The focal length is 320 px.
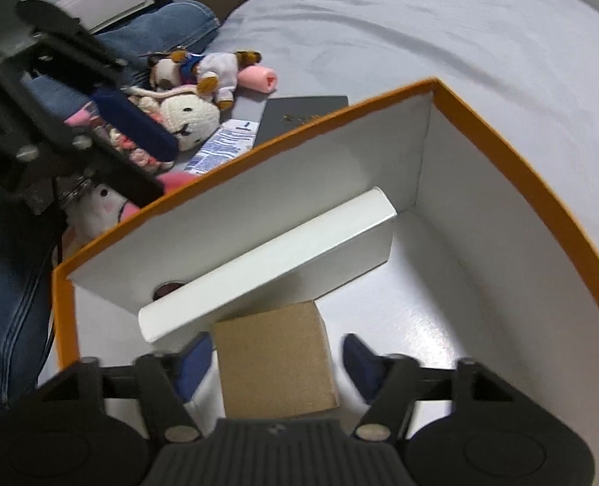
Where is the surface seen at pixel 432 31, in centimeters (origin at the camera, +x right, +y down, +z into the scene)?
(18.3, -29.1, 34.3)

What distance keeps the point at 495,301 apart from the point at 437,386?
120mm

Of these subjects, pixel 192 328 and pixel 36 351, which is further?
pixel 36 351

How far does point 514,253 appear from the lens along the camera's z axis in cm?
13.6

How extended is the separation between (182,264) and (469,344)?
17.0 cm

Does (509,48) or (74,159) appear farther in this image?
(509,48)

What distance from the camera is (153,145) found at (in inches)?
6.51

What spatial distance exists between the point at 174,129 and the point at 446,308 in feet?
0.835

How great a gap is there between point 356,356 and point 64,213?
244mm

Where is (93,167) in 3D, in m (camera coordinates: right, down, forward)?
(-0.086, -0.034, 0.113)

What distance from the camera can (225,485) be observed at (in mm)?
38

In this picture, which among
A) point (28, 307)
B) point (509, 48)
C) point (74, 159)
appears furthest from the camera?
point (509, 48)

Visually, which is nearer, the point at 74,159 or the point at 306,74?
the point at 74,159

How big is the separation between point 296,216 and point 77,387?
0.130 metres

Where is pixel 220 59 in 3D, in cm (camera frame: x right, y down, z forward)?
(-7.3, -17.6, 26.6)

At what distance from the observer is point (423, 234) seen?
20.5 cm

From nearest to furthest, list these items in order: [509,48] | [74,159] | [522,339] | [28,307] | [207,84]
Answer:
[74,159] < [522,339] < [28,307] < [207,84] < [509,48]

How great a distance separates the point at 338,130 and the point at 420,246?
0.103 metres

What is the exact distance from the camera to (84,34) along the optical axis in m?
0.129

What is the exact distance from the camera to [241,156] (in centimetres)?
12.8

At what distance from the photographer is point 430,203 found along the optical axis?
193 millimetres

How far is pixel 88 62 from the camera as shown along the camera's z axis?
13.1 centimetres

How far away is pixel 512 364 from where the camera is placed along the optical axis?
155 millimetres
